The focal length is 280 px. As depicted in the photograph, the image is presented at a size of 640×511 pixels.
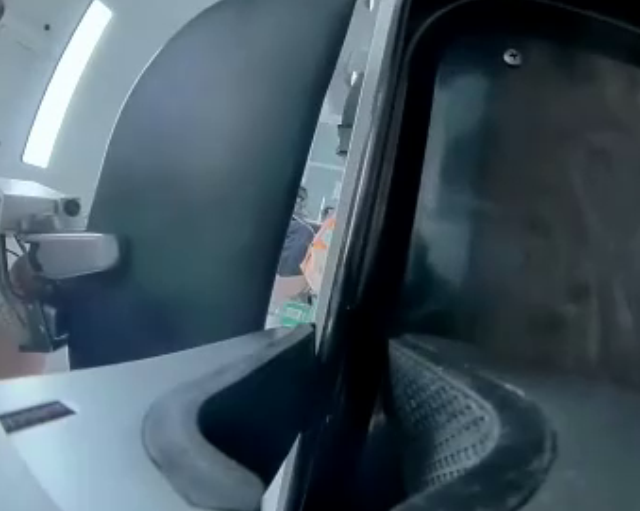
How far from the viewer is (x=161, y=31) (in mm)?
2402

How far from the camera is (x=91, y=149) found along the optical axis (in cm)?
245.4

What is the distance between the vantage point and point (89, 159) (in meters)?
2.47

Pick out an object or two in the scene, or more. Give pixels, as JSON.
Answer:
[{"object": "seat", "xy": [608, 215]}]

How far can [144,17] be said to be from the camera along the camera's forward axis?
213.0cm

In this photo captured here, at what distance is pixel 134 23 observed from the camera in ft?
6.86
